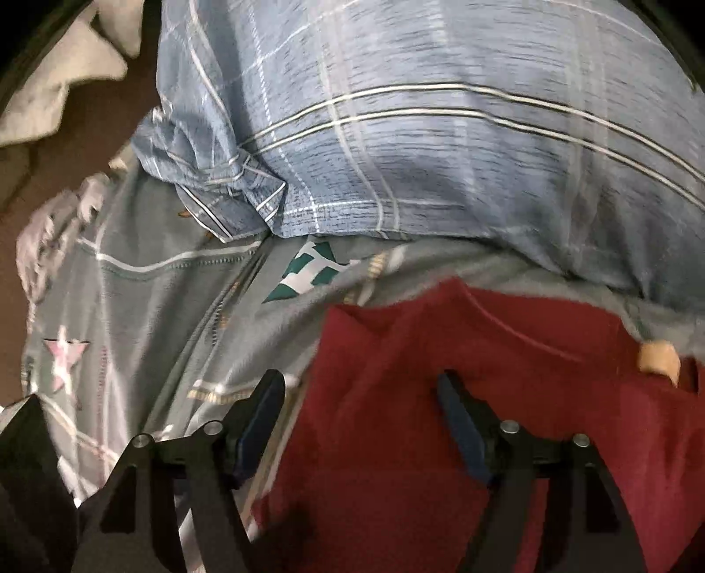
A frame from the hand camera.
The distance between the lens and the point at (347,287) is seventeen centimetres.
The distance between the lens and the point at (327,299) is seventeen centimetres.
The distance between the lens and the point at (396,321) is fourteen centimetres.
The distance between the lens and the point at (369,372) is thirteen centimetres.
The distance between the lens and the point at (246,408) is eight centimetres.
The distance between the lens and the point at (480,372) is twelve centimetres.
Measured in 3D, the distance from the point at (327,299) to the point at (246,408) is ten centimetres.
